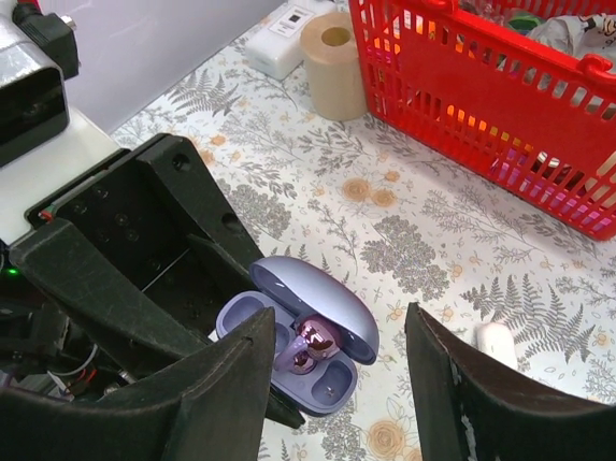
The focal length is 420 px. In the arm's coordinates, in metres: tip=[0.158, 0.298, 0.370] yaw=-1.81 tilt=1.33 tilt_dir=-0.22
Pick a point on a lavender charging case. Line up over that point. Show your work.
Lavender charging case: pixel (297, 289)
Where the gripper would land: (342, 324)
Offset right in the picture ≈ -0.017 m
Offset up in the picture ≈ 0.013 m
Picture right, in the arm's axes = (cos(yaw), sin(yaw)) = (cos(-1.81), sin(-1.81)) = (-0.237, -0.972)
Picture up, in the arm's axes = (-sin(yaw), cos(yaw)) = (0.972, -0.237)
Move = offset right · picture right + offset up · picture up = -0.017 · (-0.237, -0.972) + 0.013 · (0.972, -0.237) = (0.017, 0.013) m
Goal = tip + move = (0.158, 0.298) + (0.017, 0.013) = (0.175, 0.311) m
Distance to move = √(0.017² + 0.013²) = 0.021 m
Already lined up (within 0.02 m)? 0.021 ≥ 0.02, so no
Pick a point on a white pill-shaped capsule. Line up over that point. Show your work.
White pill-shaped capsule: pixel (496, 339)
Where the gripper would land: (342, 324)
Offset right in the picture ≈ 0.146 m
Offset up in the picture ≈ 0.086 m, ignoring height (the point only appears below the landing spot because of the viewpoint)
Picture right, in the arm's axes = (cos(yaw), sin(yaw)) = (cos(-1.81), sin(-1.81)) = (-0.237, -0.972)
Picture up, in the arm's axes = (-sin(yaw), cos(yaw)) = (0.972, -0.237)
Move = offset right · picture right + offset up · picture up = 0.146 · (-0.237, -0.972) + 0.086 · (0.972, -0.237) = (0.049, -0.162) m
Goal = tip + move = (0.158, 0.298) + (0.049, -0.162) = (0.207, 0.136) m
Distance to move = √(0.049² + (-0.162)²) = 0.169 m
Already lined up (within 0.02 m)? 0.169 ≥ 0.02, so no
